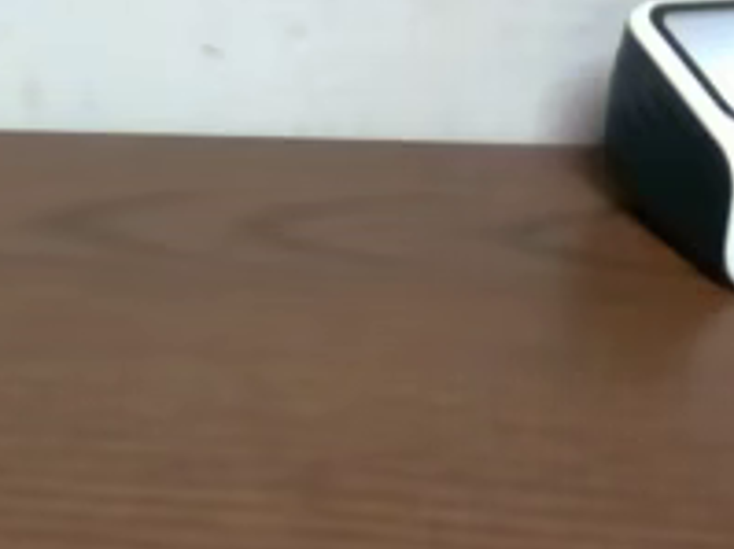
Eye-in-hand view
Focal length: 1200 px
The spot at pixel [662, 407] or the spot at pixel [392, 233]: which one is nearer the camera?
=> The spot at pixel [662, 407].
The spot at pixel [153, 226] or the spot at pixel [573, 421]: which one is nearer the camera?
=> The spot at pixel [573, 421].
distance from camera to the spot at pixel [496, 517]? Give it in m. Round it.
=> 0.38 metres.
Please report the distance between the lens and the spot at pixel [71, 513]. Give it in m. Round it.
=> 0.35 metres.
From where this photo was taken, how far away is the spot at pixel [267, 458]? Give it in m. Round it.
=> 0.39 metres.
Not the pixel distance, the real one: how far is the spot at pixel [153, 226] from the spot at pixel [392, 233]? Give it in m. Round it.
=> 0.11 metres.
